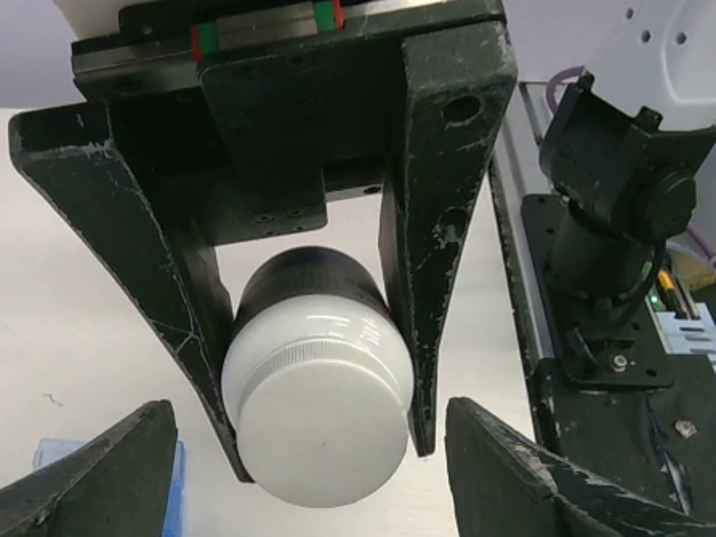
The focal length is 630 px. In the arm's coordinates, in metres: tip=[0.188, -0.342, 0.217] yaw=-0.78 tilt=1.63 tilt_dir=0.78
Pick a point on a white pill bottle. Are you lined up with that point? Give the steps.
White pill bottle: pixel (316, 372)
Going straight down, the gripper lands at: (307, 411)
Gap right in the image ≈ 0.004 m
Gap up in the image ≈ -0.004 m
Image right, in the arm's axes = (cos(yaw), sin(yaw)) = (cos(-0.78), sin(-0.78)) = (0.711, -0.703)
Image up, in the arm's axes = (-sin(yaw), cos(yaw)) = (0.703, 0.711)
Move = gap right · image right + gap up · image up = 0.004 · (0.711, -0.703) + (-0.004) · (0.703, 0.711) = (0.000, -0.006) m
New position = tip + move = (0.188, -0.342) + (0.000, -0.006) = (0.188, -0.348) m
Distance to move = √(0.000² + (-0.006)²) = 0.006 m
Lined up (within 0.02 m)? 0.006 < 0.02, so yes
